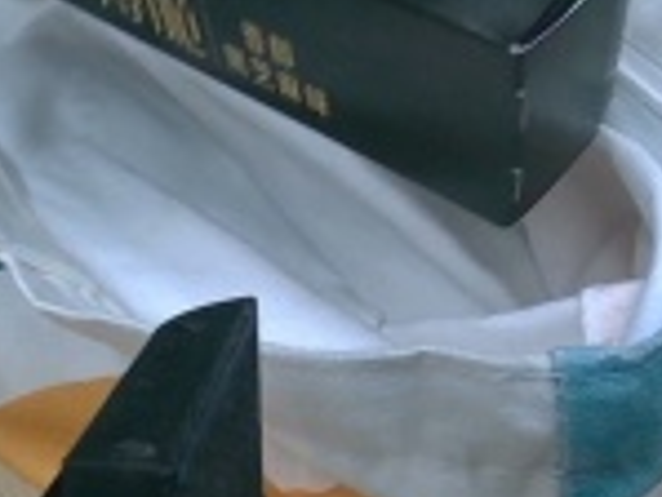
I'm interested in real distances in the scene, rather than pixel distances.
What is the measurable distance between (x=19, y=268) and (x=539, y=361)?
0.101 meters

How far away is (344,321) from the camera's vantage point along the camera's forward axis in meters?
0.217

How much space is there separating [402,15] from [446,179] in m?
0.041

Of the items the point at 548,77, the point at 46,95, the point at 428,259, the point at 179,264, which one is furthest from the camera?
the point at 46,95

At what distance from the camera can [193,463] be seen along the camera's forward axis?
0.072 metres

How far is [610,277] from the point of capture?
10.22 inches

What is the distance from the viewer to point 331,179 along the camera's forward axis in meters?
0.298

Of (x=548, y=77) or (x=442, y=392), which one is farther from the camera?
(x=548, y=77)

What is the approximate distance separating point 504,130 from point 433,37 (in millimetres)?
23

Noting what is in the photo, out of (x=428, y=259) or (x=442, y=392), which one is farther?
(x=428, y=259)

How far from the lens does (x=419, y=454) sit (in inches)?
6.08

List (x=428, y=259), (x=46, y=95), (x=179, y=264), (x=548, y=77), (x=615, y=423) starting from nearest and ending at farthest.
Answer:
(x=615, y=423) → (x=548, y=77) → (x=179, y=264) → (x=428, y=259) → (x=46, y=95)

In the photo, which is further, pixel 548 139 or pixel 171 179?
pixel 171 179

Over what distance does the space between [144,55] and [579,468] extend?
22.4 centimetres

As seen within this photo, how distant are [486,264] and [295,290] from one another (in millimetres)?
74

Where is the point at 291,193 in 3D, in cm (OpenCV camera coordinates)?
(-1.1, -1.6, 29.5)

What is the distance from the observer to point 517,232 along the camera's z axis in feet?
0.933

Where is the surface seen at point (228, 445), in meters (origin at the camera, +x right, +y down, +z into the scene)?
(-0.009, 0.017, 0.084)

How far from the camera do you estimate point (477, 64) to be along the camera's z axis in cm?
18.0

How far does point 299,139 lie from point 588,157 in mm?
90

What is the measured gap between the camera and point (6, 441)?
210mm

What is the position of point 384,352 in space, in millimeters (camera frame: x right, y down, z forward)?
(8, 16, 146)

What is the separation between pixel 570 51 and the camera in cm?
18.3
